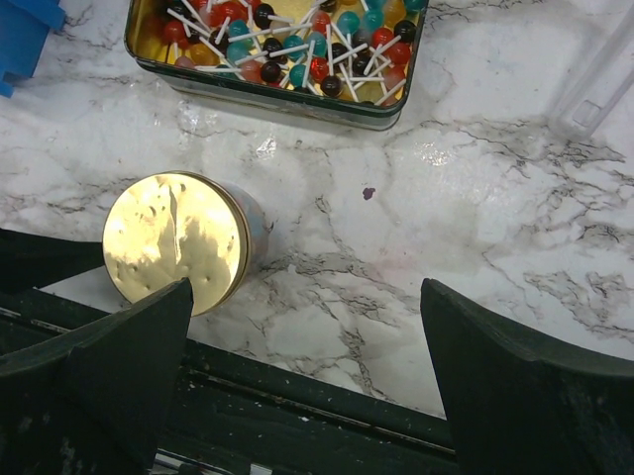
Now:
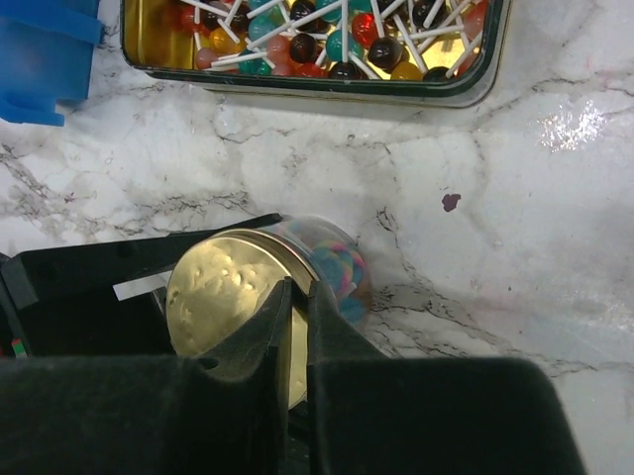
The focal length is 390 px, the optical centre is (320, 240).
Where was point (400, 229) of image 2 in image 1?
[332, 211]
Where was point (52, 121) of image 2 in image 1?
[0, 89]
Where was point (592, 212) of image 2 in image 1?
[452, 203]
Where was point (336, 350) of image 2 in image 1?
on the gripper
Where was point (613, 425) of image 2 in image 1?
hidden
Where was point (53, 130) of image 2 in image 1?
out of view
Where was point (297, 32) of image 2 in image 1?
[268, 60]
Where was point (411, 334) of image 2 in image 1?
[337, 291]
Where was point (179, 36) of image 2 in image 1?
[158, 42]
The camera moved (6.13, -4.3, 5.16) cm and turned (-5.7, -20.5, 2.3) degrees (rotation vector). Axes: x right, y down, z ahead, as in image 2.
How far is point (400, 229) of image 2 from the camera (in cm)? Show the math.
Match in image 1: (332, 211)
Lens distortion: small
With the camera's turn undone = (332, 211) rotated by (5.7, 20.5, -2.3) degrees = (479, 164)
Parallax in x = 479 - 400 = 79 px
Pixels from centre = 479 - 320 = 159 px
Depth = (focal length × move right - pixels from centre × move ahead) / parallax = (390 × 6.13 - 159 × 5.16) / 79 = (2390.7 - 820.44) / 79 = 1570.26 / 79 = 19.9 cm
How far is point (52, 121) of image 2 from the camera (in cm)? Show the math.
Match in image 1: (0, 89)
Lens distortion: small
With the camera's turn undone = (0, 89) rotated by (5.7, 20.5, -2.3) degrees = (174, 85)
Parallax in x = 174 - 52 = 122 px
Pixels from centre = 174 - 320 = -146 px
Depth = (focal length × move right - pixels from centre × move ahead) / parallax = (390 × 6.13 - (-146) × 5.16) / 122 = (2390.7 - (-753.36)) / 122 = 3144.06 / 122 = 25.8 cm
